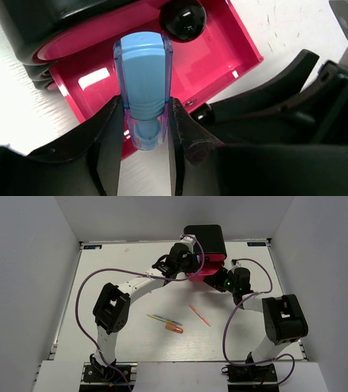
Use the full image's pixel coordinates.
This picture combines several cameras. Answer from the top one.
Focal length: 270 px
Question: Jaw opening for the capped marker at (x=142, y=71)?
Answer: about 2.5 centimetres

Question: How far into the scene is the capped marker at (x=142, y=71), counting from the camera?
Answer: about 12.1 centimetres

